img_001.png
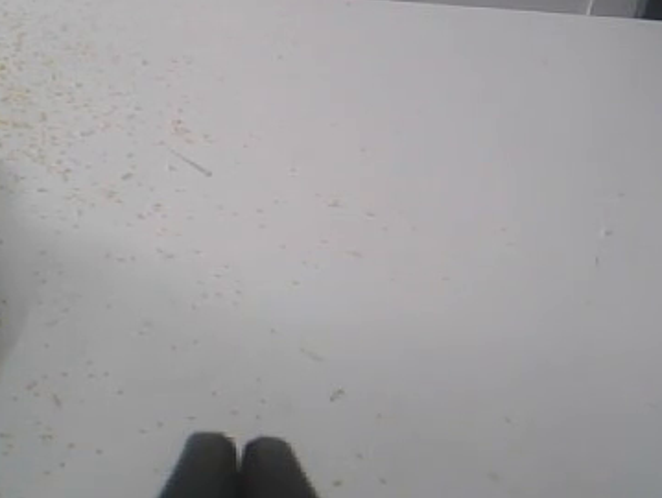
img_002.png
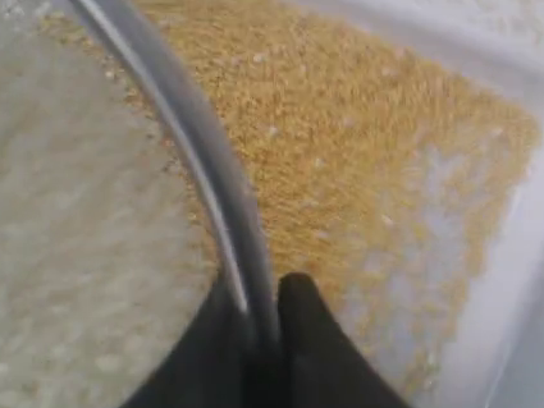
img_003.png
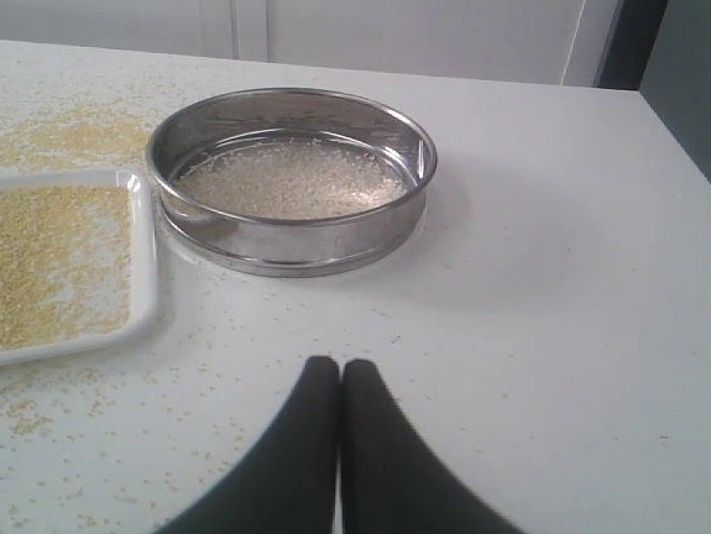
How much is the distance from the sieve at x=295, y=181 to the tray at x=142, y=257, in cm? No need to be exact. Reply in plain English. Between the sieve at x=295, y=181 and the tray at x=142, y=257, the distance is 14 centimetres.
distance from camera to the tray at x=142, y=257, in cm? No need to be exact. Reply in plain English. The tray at x=142, y=257 has a depth from the camera of 40 centimetres.
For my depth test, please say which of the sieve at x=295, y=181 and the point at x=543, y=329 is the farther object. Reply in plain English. From the camera's viewpoint, the farther of the sieve at x=295, y=181 and the point at x=543, y=329 is the sieve at x=295, y=181.
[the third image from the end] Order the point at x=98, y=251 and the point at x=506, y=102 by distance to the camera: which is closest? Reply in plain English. Of the point at x=98, y=251 and the point at x=506, y=102, nearest the camera position is the point at x=98, y=251.
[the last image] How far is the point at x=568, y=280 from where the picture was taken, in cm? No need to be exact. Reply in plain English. Relative to the camera, the point at x=568, y=280 sits at a depth of 42 centimetres.
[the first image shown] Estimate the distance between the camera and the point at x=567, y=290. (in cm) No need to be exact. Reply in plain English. From the lens, the point at x=567, y=290 is about 43 centimetres away.
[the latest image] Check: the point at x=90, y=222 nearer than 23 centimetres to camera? No.
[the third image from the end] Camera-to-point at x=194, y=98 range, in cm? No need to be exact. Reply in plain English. The camera sees the point at x=194, y=98 at a depth of 55 centimetres.
